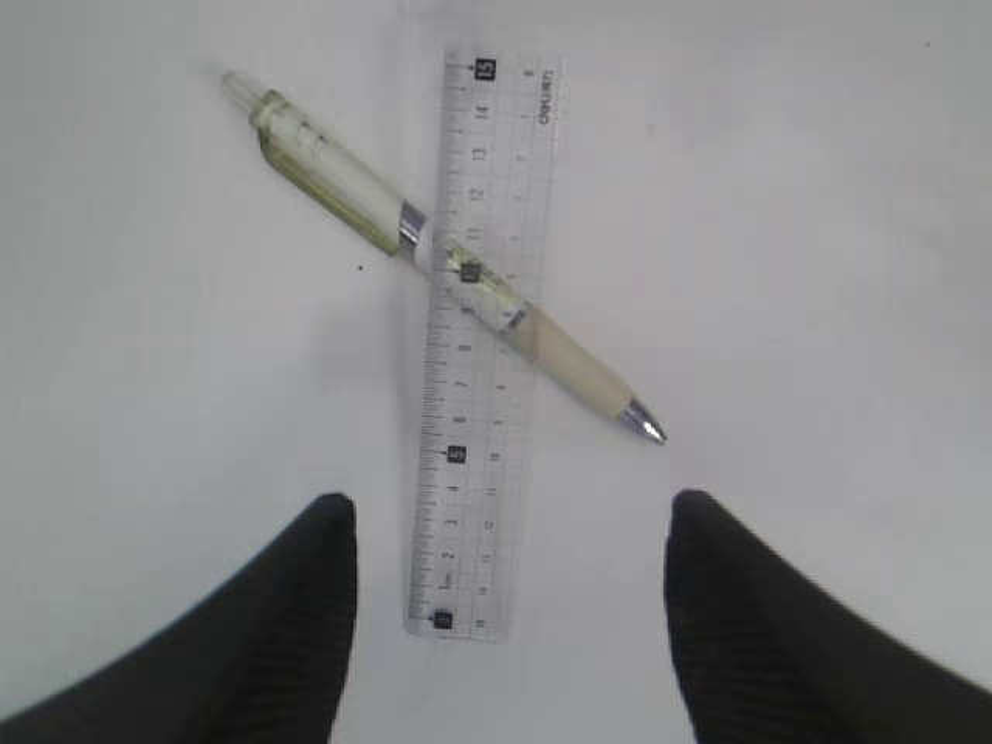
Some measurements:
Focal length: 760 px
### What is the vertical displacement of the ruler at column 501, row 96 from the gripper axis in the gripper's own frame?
62 millimetres up

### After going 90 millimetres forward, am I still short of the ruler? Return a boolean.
true

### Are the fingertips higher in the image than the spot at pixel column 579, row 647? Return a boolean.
true

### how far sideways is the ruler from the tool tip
2 millimetres to the left

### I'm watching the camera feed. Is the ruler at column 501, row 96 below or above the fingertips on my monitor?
above

